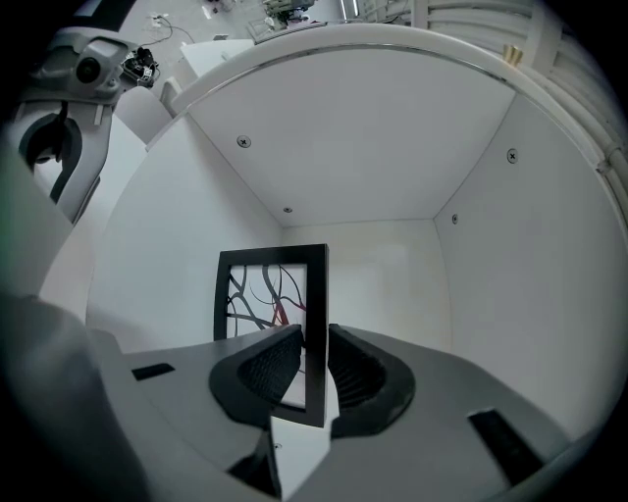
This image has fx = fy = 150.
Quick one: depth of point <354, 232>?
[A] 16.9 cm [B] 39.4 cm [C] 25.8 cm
C
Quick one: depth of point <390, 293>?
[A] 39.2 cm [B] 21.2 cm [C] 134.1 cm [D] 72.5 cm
B
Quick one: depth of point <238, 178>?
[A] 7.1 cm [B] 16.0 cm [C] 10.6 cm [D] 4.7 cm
B
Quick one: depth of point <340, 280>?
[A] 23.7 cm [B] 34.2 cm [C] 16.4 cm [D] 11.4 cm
A
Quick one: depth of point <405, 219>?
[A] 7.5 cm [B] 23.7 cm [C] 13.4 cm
B
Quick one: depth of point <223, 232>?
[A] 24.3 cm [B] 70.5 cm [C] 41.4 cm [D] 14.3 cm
D
